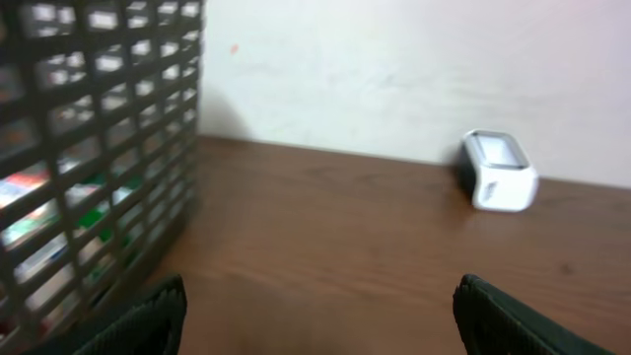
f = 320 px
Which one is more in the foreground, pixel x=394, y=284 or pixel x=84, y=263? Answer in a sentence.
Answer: The nearer to the camera, of pixel x=394, y=284 and pixel x=84, y=263, is pixel x=84, y=263.
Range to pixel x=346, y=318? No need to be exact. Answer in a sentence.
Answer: Measured from the camera, pixel x=346, y=318 is 0.30 m away.
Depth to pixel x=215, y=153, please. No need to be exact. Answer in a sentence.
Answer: Along the camera's viewing axis, pixel x=215, y=153 is 0.57 m out.
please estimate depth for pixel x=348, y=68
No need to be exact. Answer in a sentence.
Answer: The z-distance from the camera to pixel x=348, y=68 is 0.56 m.
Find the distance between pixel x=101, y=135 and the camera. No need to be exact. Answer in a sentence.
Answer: From the lens, pixel x=101, y=135 is about 0.19 m away.
